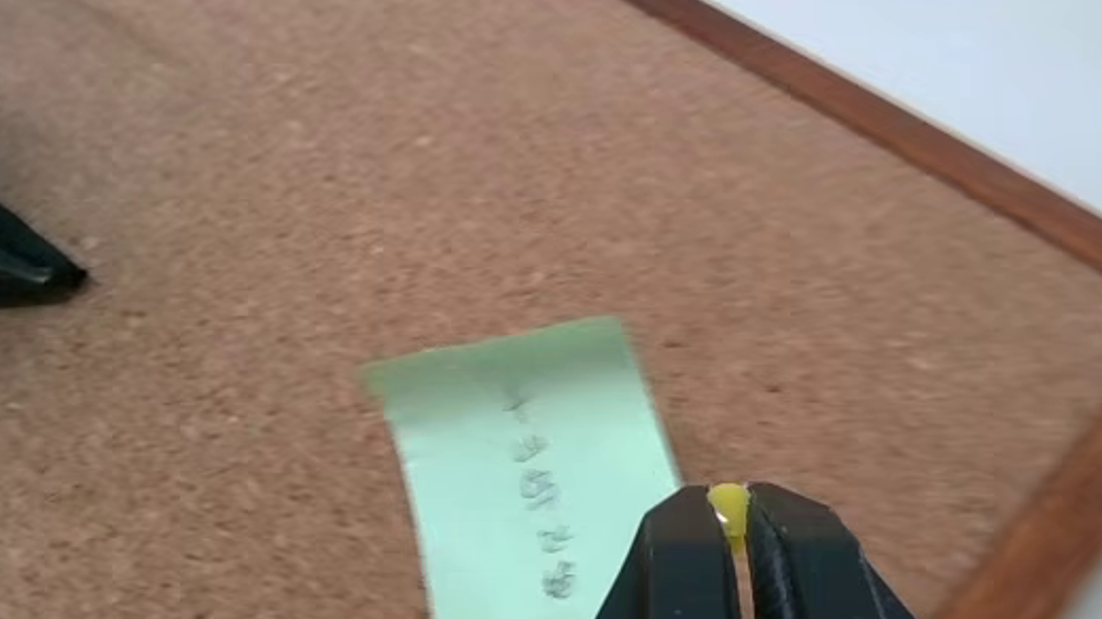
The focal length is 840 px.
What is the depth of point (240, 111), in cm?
23.0
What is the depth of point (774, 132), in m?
0.24
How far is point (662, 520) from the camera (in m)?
0.09
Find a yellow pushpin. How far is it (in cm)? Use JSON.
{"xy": [736, 505], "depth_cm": 10.4}
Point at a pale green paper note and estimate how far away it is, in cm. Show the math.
Position in the image: (530, 435)
Edges: (419, 541), (676, 476)
Apparent span = sqrt((676 - 419)^2 + (541 - 476)^2) = 265 px
True span ≈ 5.2 cm
Distance = focal length * true span / apparent span = 840 * 5.2 / 265 = 16.5 cm
